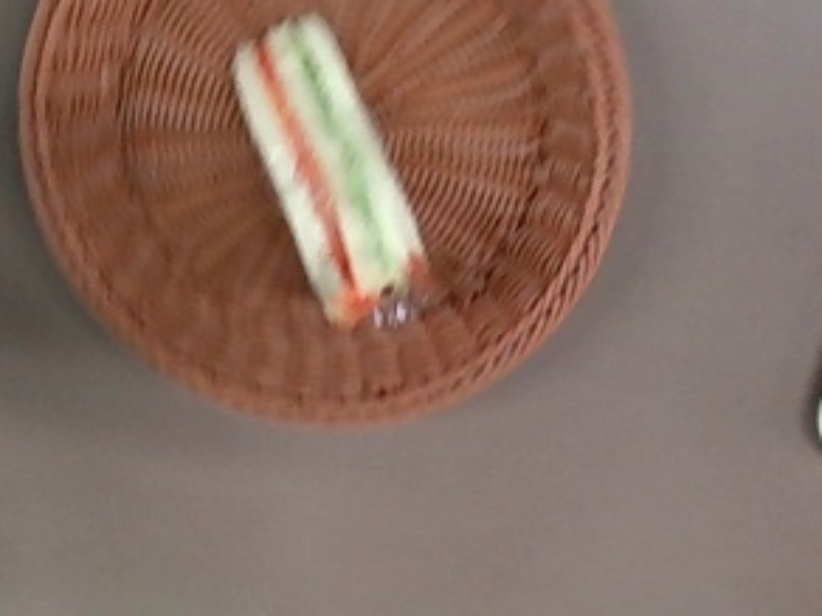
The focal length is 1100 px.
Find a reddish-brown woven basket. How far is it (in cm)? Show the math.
Pixel: (463, 4)
Edge pixels: (22, 131), (629, 101)
Span in the image = sqrt((629 - 22)^2 + (131 - 101)^2) = 608 px
Real span: about 29.1 cm
Depth = focal length * real span / span in the image = 1100 * 29.1 / 608 = 52.6 cm
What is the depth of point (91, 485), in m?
0.68
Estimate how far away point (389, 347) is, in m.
0.59
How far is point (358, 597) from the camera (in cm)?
69.5
